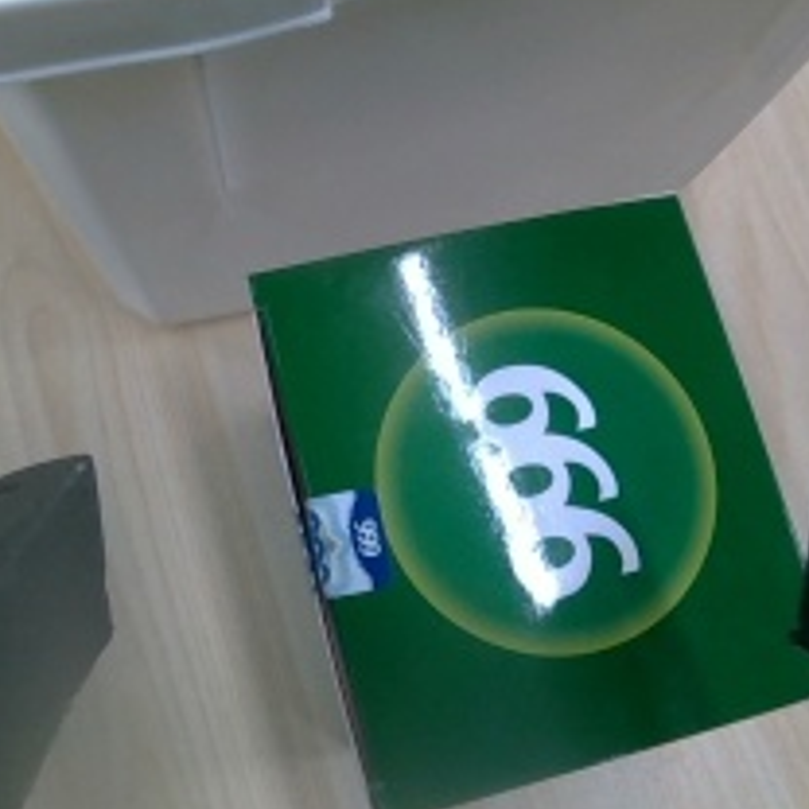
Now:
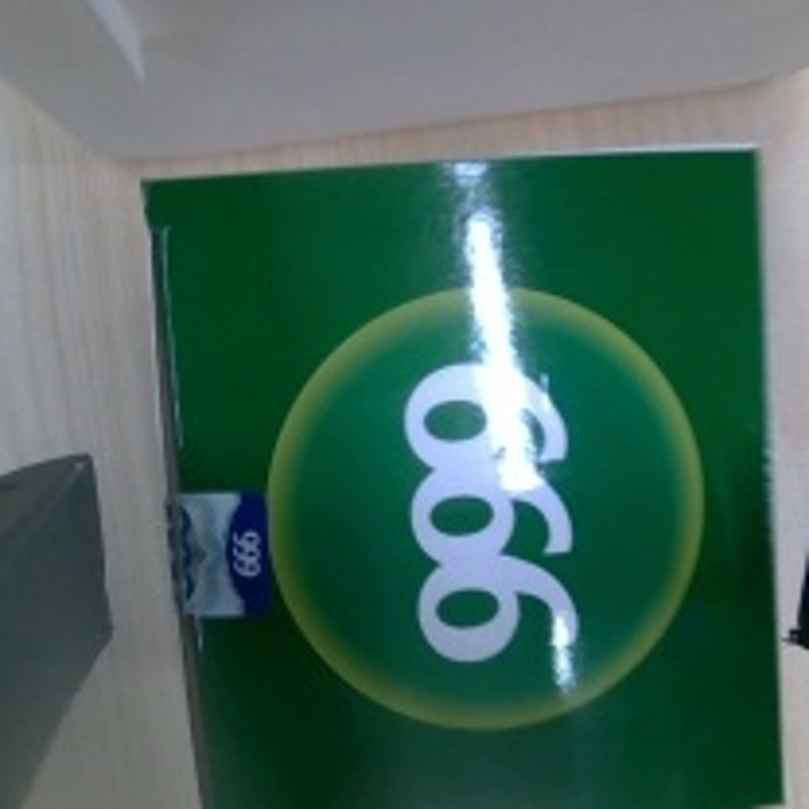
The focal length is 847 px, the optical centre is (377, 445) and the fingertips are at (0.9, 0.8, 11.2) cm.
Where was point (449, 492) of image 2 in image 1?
[516, 463]
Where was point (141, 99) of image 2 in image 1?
[230, 232]
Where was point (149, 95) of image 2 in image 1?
[237, 228]
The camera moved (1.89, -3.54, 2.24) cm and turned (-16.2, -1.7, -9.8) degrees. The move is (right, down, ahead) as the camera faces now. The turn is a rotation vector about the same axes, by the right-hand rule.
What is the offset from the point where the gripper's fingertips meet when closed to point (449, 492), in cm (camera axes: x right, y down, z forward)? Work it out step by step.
Match in image 1: (516, 463)
Lens distortion: small
Without the rotation = (516, 463) rotated by (16.2, 1.7, 9.8) degrees = (562, 246)
Disparity in y = 246 - 492 = -246 px
Pixels from centre = 246 - 445 = -199 px
Depth = (focal length * move down - pixels from centre * move ahead) / disparity = (847 * (-3.54) - (-199) * 2.24) / (-246) = (-2998.38 - (-445.76)) / (-246) = -2552.62 / (-246) = 10.4 cm
Right of the camera = (x - centre x) * depth / focal length = (449 - 377) * 10.4 / 847 = 0.9 cm
Down from the camera = (y - centre y) * depth / focal length = (492 - 445) * 10.4 / 847 = 0.6 cm
From the fingertips = (right, down, depth) - fingertips = (0.9, 0.6, 10.4) - (0.9, 0.8, 11.2) = (0.0, -0.2, -0.8) cm
Is that point where the fingertips would close? yes
